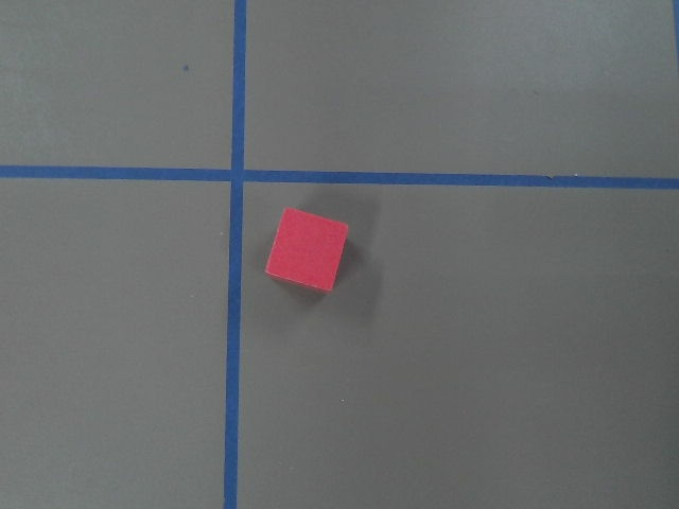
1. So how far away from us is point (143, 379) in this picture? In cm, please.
Approximately 38.7cm.
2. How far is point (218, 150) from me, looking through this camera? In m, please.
Approximately 0.409m.
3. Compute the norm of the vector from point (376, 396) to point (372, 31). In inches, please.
Approximately 12.3in.
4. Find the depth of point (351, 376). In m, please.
Approximately 0.401m.
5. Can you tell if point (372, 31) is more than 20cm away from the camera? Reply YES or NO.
YES.
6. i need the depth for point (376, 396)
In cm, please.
Approximately 40.1cm.
